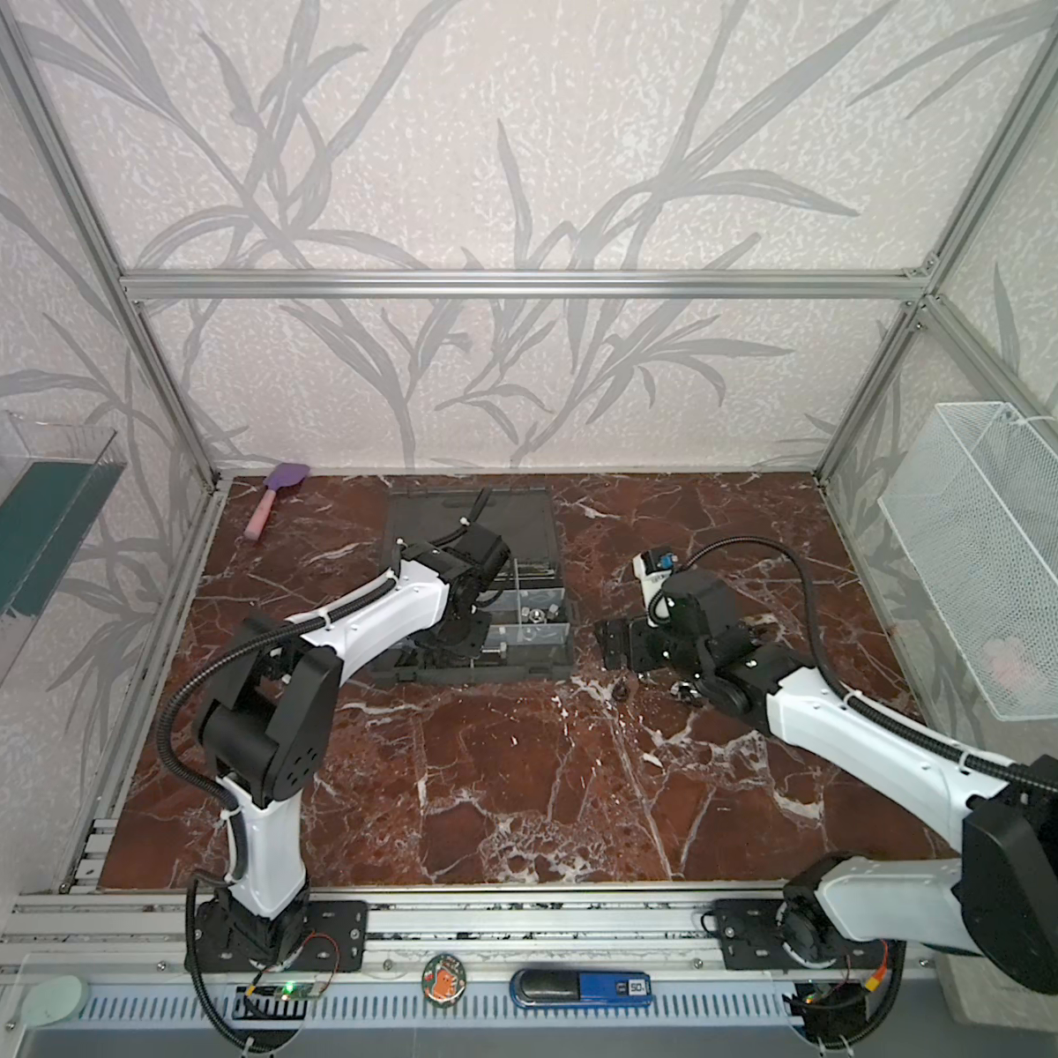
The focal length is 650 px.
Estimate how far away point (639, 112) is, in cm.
81.7
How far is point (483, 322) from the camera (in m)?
1.043
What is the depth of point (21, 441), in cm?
78.9
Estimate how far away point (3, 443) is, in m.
0.775
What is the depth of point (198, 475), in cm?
123.9
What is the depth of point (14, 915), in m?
0.776
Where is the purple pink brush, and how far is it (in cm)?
(287, 473), 125.5 cm
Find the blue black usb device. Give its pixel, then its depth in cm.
(538, 986), 67.3 cm
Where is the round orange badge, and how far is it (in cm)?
(445, 976), 72.2 cm
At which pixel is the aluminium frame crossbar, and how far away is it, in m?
(805, 286), 0.964 m
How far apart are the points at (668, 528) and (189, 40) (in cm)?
97.1
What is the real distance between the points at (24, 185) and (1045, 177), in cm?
125.3
